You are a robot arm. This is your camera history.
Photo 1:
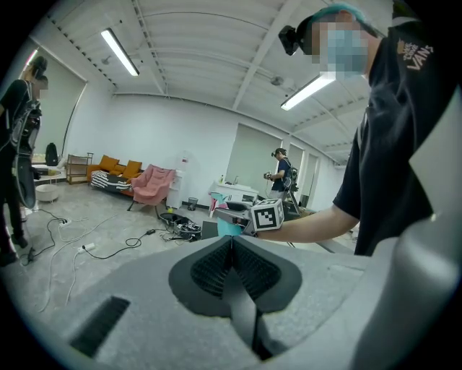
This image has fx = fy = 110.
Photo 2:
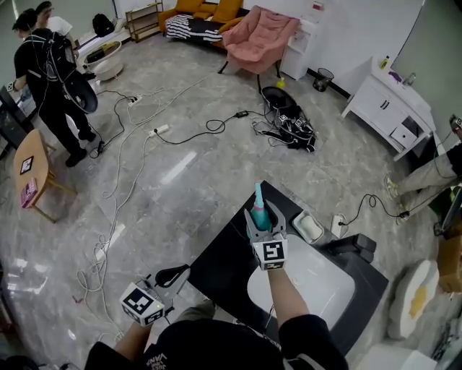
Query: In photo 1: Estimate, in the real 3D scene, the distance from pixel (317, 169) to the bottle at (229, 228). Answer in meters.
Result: 5.03 m
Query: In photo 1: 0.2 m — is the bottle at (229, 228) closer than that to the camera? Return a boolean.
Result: false
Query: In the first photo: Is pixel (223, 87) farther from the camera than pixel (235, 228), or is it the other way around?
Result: pixel (223, 87)
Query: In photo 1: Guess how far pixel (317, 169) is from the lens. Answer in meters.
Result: 3.82 m
